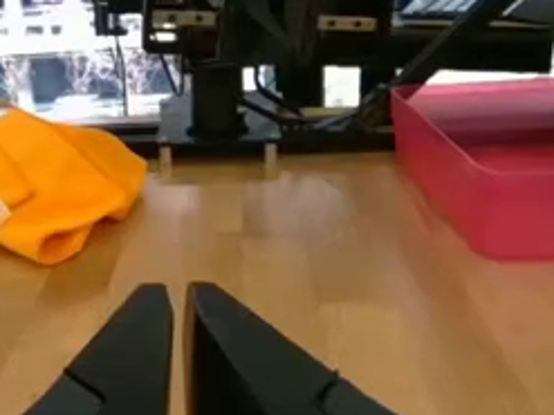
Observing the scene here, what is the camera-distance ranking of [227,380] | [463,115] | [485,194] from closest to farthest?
[227,380] < [485,194] < [463,115]

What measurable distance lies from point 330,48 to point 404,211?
14.5 centimetres

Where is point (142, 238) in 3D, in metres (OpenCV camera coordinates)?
(-0.108, 0.025, 0.574)

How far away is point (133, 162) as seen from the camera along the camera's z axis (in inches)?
24.75

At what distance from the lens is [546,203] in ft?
1.746

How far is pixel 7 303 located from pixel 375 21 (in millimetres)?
353

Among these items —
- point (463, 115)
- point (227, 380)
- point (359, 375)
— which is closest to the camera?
point (227, 380)

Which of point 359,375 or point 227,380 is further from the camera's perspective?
point 359,375

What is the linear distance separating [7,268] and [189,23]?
233mm

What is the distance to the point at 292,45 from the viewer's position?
52.3cm

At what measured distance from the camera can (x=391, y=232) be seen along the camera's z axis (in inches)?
23.04

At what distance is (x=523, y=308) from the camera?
48.1 centimetres

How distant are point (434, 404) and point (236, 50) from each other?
0.289 metres

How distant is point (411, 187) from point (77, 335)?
342 millimetres

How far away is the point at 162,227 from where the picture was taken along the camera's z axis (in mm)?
597

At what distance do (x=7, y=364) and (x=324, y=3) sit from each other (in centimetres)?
35.3

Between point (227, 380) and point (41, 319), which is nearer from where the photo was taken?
point (227, 380)

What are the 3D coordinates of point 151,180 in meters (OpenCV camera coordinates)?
(-0.122, -0.026, 0.699)

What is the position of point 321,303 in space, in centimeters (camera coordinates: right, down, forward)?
(2.6, 6.2, 48.3)

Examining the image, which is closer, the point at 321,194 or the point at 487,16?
the point at 321,194

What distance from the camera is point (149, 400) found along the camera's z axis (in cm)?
6.7

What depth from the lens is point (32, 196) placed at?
1.854 ft

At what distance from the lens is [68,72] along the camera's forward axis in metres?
2.946
